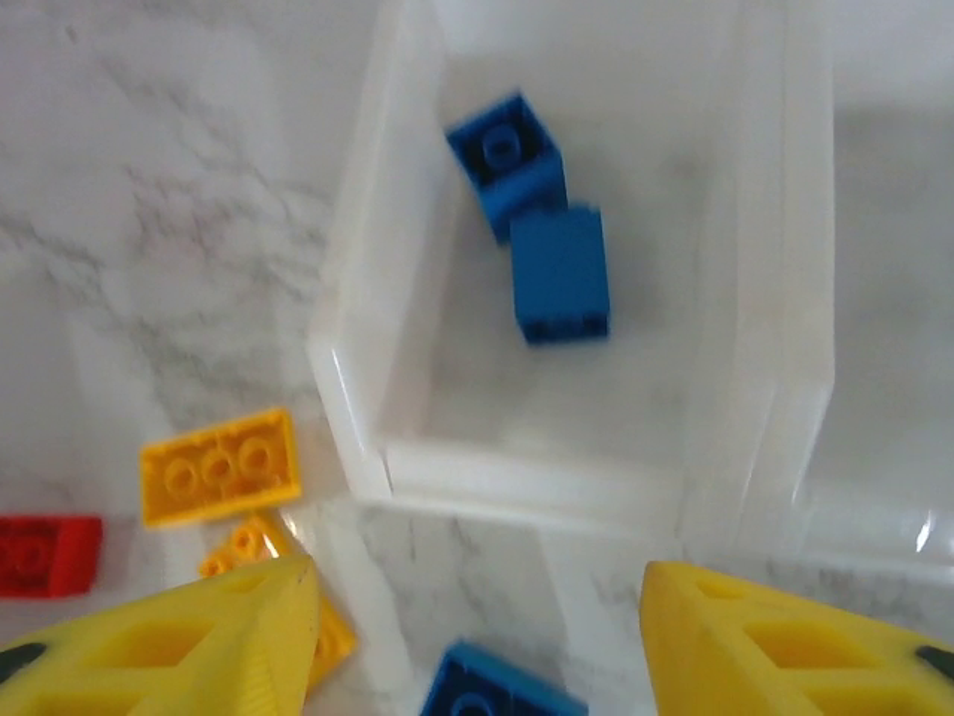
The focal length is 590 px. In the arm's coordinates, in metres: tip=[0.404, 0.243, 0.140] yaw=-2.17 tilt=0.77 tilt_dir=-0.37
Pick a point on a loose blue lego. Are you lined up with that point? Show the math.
Loose blue lego: at (485, 689)
Spot straight below the gripper: (558, 572)
Error right in the picture ≈ -0.022 m
Error up in the picture ≈ -0.035 m
Picture right, in the arm's axes = (cos(yaw), sin(yaw)) = (cos(-2.17), sin(-2.17)) = (-0.564, -0.826)
Picture up, in the arm's axes = (-sin(yaw), cos(yaw)) = (0.826, -0.564)
Move = error right × picture right + error up × picture up = -0.022 × (-0.564, -0.826) + (-0.035) × (0.826, -0.564) = (-0.017, 0.038) m
Target = tip + move = (0.404, 0.243) + (-0.017, 0.038) = (0.387, 0.281) m
Length of the move = √((-0.017)² + 0.038²) = 0.042 m
Lined up (within 0.02 m)? 0.042 ≥ 0.02, so no
